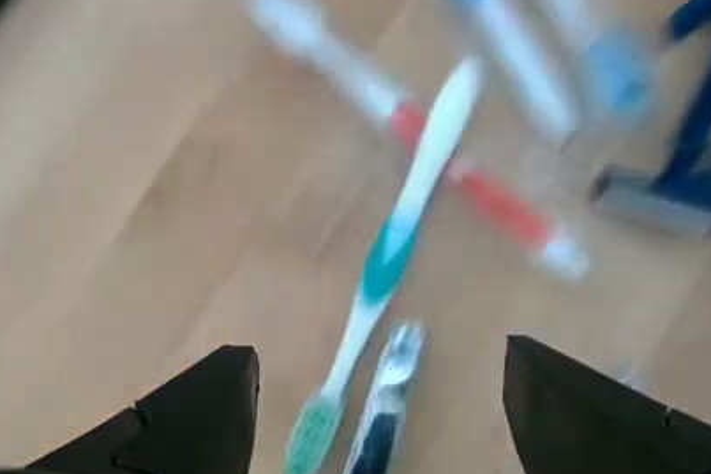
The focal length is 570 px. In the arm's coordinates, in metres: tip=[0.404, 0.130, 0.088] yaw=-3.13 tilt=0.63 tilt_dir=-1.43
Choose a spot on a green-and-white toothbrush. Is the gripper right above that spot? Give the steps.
Green-and-white toothbrush: at (401, 235)
Spot straight below the gripper: (383, 382)
Offset right in the image ≈ 0.009 m
Offset up in the image ≈ 0.048 m
Image right, in the arm's axes = (cos(yaw), sin(yaw)) = (cos(-3.13), sin(-3.13)) = (-1.000, -0.012)
Image up, in the arm's axes = (-sin(yaw), cos(yaw)) = (0.012, -1.000)
Move = offset right · image right + offset up · image up = 0.009 · (-1.000, -0.012) + 0.048 · (0.012, -1.000) = (-0.008, -0.048) m
Goal = tip + move = (0.404, 0.130) + (-0.008, -0.048) = (0.396, 0.082) m
Length of the move = √((-0.008)² + (-0.048)²) = 0.049 m
Lined up (within 0.02 m)? 0.049 ≥ 0.02, so no
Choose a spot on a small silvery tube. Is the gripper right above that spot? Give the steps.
Small silvery tube: at (371, 444)
Spot straight below the gripper: (383, 382)
Offset right in the image ≈ -0.004 m
Offset up in the image ≈ -0.020 m
Image right, in the arm's axes = (cos(yaw), sin(yaw)) = (cos(-3.13), sin(-3.13)) = (-1.000, -0.012)
Image up, in the arm's axes = (-sin(yaw), cos(yaw)) = (0.012, -1.000)
Move = offset right · image right + offset up · image up = -0.004 · (-1.000, -0.012) + (-0.020) · (0.012, -1.000) = (0.004, 0.020) m
Goal = tip + move = (0.404, 0.130) + (0.004, 0.020) = (0.408, 0.150) m
Length of the move = √(0.004² + 0.020²) = 0.02040 m
Lined up (within 0.02 m)? 0.02040 ≥ 0.02, so no
